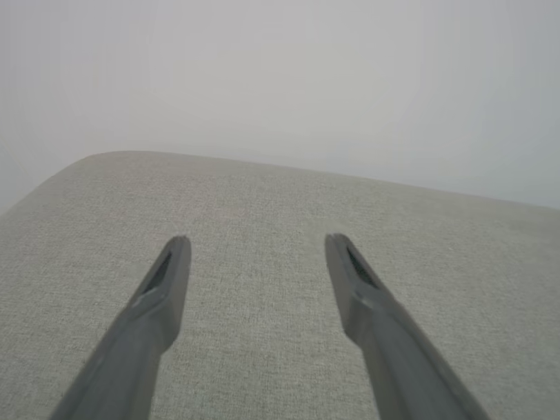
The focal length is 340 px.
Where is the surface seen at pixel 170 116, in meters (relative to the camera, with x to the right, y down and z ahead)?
(-0.201, -0.172, 0.600)

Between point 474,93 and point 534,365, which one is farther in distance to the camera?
point 474,93

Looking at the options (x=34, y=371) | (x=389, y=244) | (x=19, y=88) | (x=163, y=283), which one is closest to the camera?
(x=163, y=283)

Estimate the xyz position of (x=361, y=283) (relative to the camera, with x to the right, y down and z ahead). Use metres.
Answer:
(0.020, 0.018, 0.086)

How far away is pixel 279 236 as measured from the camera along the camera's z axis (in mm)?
329

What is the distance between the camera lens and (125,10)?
1.660 ft

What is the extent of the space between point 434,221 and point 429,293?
12.5 cm

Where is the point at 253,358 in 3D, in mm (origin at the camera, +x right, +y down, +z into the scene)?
(-18, 96, 224)

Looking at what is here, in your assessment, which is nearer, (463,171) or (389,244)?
(389,244)

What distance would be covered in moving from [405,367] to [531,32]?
2.223ft

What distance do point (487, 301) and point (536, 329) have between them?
0.038m

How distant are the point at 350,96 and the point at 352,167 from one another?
137 mm

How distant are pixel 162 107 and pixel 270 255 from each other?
1.371 ft

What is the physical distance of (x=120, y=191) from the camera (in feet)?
1.244

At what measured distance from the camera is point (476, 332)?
26.4cm

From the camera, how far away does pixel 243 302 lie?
0.847 ft

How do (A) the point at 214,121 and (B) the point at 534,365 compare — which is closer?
(B) the point at 534,365

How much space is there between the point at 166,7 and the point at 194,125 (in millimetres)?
195

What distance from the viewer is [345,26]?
52.5cm

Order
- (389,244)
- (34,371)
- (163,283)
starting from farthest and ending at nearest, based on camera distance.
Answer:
1. (389,244)
2. (34,371)
3. (163,283)

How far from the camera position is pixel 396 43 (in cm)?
54.1

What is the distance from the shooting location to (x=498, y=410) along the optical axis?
220 millimetres

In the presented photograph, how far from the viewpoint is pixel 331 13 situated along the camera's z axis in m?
0.514
